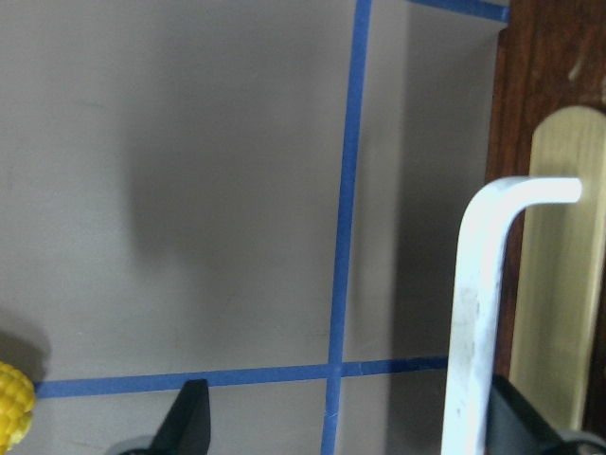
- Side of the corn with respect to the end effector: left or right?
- Left.
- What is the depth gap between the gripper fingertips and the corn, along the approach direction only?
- About 4.1 centimetres.
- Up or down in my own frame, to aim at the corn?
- Down.
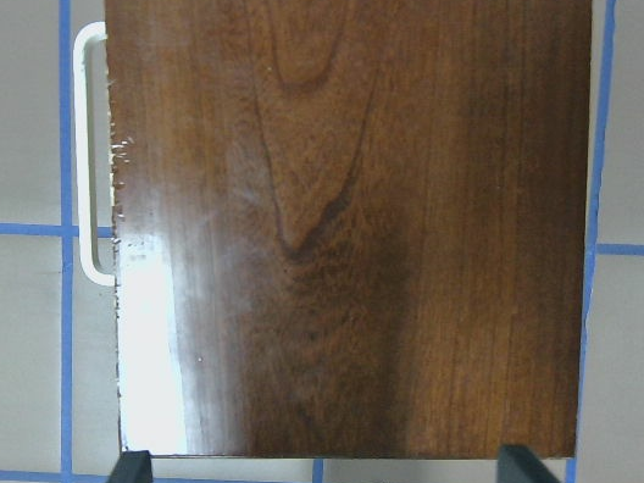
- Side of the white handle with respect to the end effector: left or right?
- Left.
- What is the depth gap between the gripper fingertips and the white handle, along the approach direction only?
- About 21.7 centimetres.
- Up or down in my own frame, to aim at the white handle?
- Up.
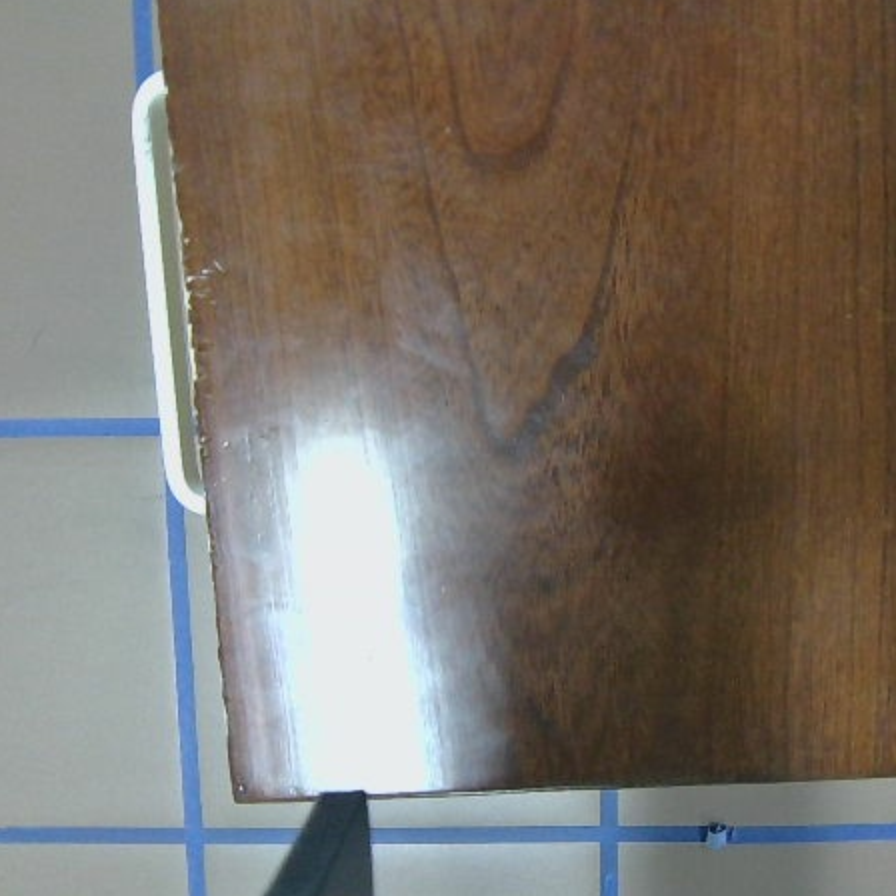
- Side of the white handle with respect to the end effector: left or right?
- Left.
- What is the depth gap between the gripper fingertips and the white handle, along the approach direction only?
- About 23.5 centimetres.
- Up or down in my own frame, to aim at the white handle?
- Up.
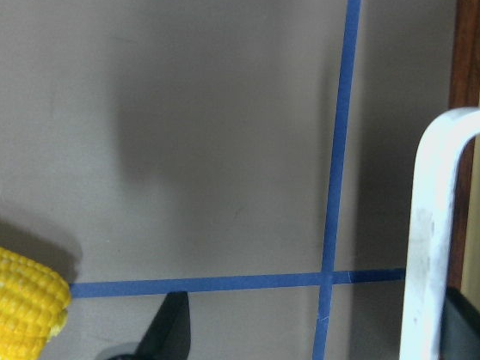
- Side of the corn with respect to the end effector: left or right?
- Left.
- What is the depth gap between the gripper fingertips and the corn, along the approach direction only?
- About 4.1 centimetres.
